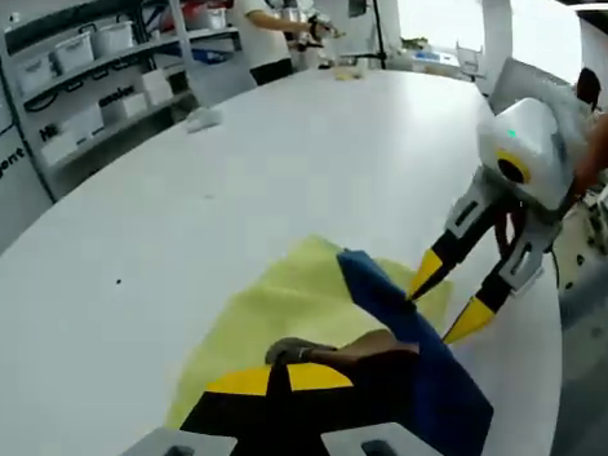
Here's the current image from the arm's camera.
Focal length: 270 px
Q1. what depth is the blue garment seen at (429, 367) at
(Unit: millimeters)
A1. 205 mm

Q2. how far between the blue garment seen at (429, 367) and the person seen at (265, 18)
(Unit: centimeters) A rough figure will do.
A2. 167 cm

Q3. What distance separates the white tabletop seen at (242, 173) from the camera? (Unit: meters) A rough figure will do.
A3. 0.54 m

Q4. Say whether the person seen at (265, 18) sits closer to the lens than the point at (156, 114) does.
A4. yep

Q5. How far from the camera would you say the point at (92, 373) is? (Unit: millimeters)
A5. 217 mm

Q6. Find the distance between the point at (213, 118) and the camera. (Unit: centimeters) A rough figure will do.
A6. 86 cm

